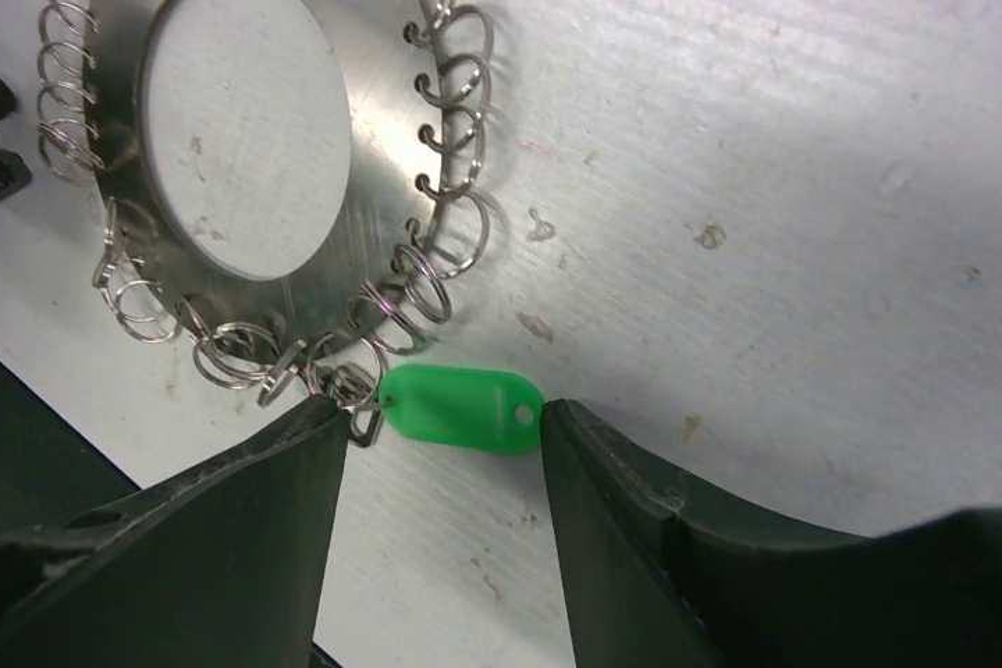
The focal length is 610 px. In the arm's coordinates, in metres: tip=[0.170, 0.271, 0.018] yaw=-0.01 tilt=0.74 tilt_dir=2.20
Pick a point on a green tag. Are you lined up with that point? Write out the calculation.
Green tag: pixel (452, 407)
Where the gripper would land if lowered straight down: (465, 391)
Gap right in the picture ≈ -0.004 m
Gap up in the picture ≈ -0.005 m
Picture right, in the arm's axes = (cos(yaw), sin(yaw)) = (cos(-0.01), sin(-0.01)) = (1.000, -0.010)
Picture up, in the arm's axes = (-sin(yaw), cos(yaw)) = (0.010, 1.000)
Move = gap right × picture right + gap up × picture up = -0.004 × (1.000, -0.010) + (-0.005) × (0.010, 1.000) = (-0.004, -0.005) m
New position = tip + move = (0.170, 0.271) + (-0.004, -0.005) = (0.166, 0.266) m
Length of the move = √((-0.004)² + (-0.005)²) = 0.006 m
Lined up (within 0.02 m)? 0.006 < 0.02, so yes
